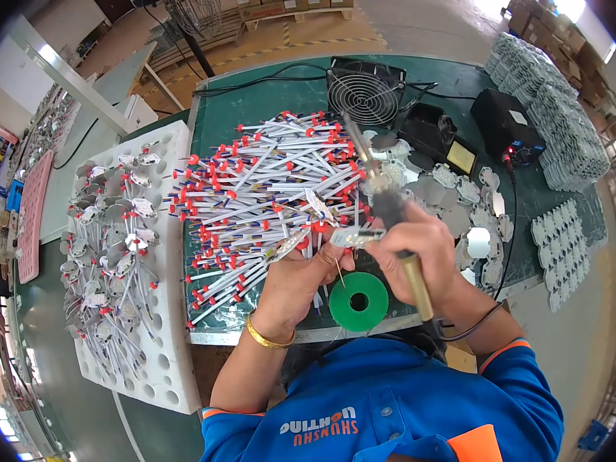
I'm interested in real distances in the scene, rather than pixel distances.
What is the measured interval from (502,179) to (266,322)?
0.48m

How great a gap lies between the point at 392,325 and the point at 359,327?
9.2cm

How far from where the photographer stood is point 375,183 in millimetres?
349

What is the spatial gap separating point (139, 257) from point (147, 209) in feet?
0.27

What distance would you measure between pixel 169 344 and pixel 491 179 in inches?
24.98

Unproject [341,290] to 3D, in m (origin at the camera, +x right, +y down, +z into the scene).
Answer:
(0.038, 0.068, 0.262)

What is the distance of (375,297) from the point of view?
0.841ft

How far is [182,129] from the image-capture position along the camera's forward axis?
398 millimetres

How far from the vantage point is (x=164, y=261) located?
328mm

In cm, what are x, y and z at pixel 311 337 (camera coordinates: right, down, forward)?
(0.5, 15.4, 31.7)

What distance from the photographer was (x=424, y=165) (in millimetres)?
343

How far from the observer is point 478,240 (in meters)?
0.30

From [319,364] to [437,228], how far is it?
0.35 metres

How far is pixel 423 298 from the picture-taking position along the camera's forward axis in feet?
0.57

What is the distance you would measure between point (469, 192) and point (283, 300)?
33.6cm

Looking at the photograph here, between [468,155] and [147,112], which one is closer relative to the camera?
[468,155]

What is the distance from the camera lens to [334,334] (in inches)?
12.33

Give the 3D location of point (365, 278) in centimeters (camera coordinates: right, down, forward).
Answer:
(6.5, 5.4, 26.1)

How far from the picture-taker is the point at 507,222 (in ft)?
1.04
